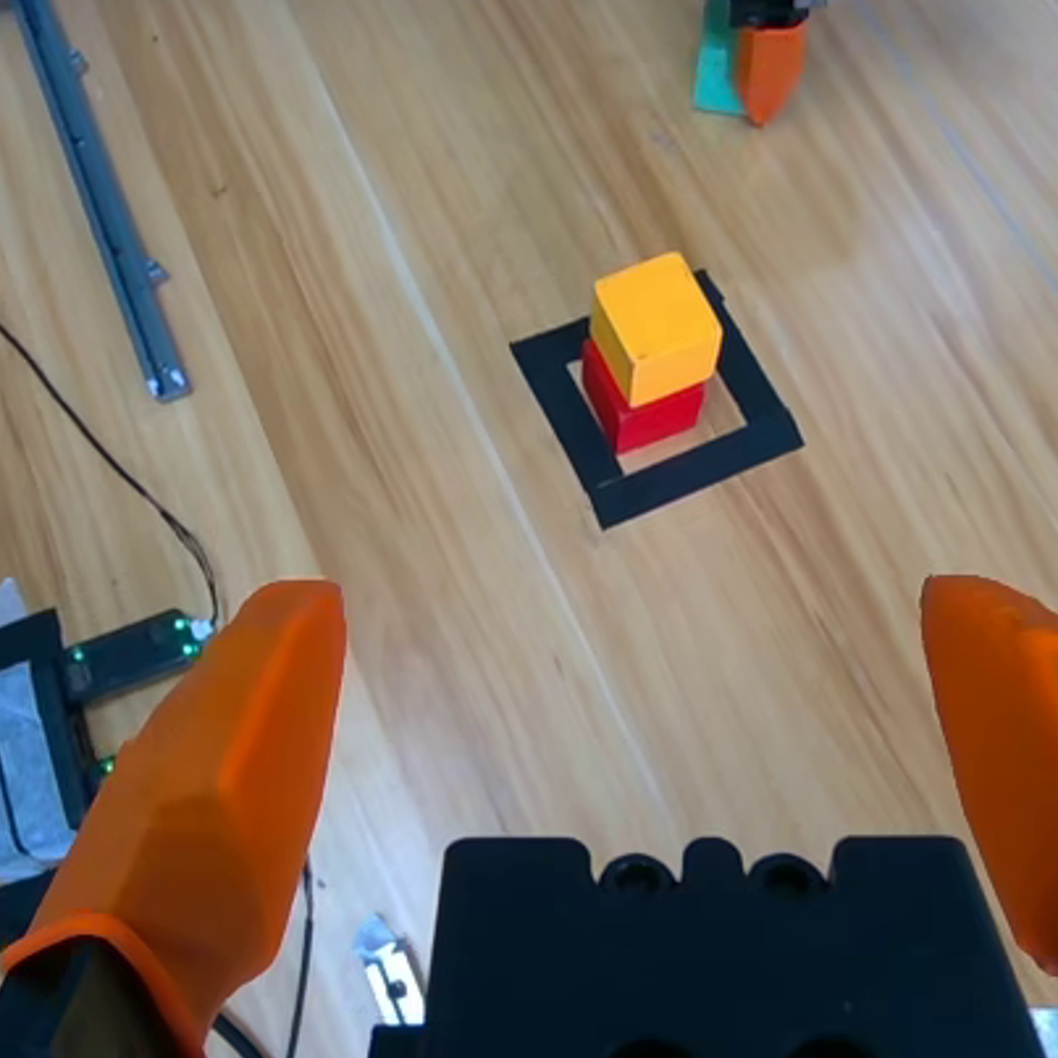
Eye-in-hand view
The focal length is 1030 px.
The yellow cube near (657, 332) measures 0.046 metres across.
